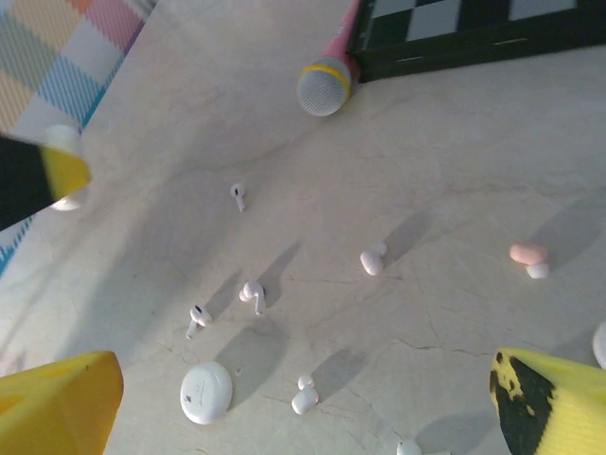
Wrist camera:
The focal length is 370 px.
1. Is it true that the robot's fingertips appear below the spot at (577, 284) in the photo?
Yes.
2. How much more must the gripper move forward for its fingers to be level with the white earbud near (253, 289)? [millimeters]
About 210 millimeters, forward only.
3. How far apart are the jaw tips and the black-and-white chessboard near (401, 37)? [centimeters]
Around 32.7 centimeters to the black-and-white chessboard near (401, 37).
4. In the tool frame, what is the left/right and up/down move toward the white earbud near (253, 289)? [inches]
It's 1.7 inches to the left and 5.0 inches down.
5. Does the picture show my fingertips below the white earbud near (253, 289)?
Yes.
